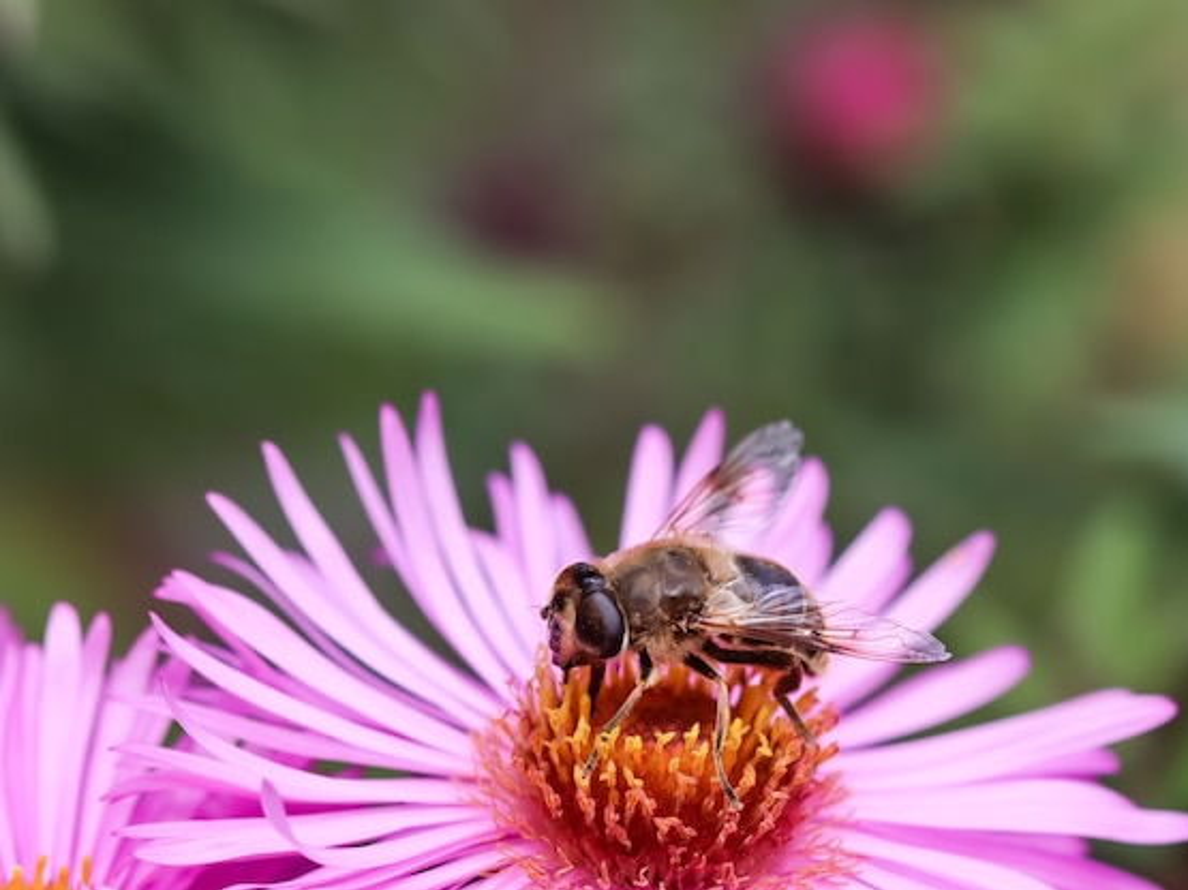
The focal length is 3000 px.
Let me know the length of the flower disc florets near x=660, y=786. (in millimetres)
12 mm
